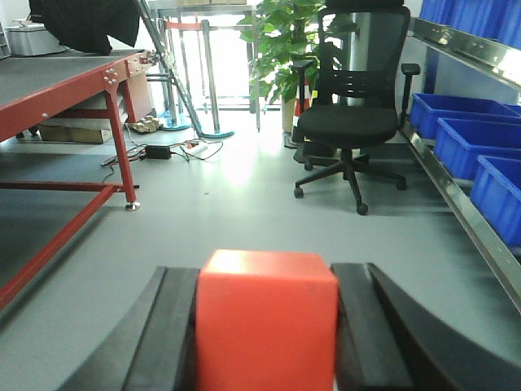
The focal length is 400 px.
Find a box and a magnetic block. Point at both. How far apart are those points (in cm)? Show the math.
Box: pixel (496, 193), depth ≈ 131.7 cm
Magnetic block: pixel (266, 305), depth ≈ 8.7 cm
Difference in the image plane ≈ 76.2 cm
Depth difference = 131.7 − 8.7 = 123.0 cm
Distance = √(difference in the image plane² + depth difference²) = √(76.2² + 123.0²) = 144.7 cm
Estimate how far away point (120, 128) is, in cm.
209.7
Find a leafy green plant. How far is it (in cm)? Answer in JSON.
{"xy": [285, 24], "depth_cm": 272.6}
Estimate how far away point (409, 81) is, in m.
2.004
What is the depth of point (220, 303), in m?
0.088
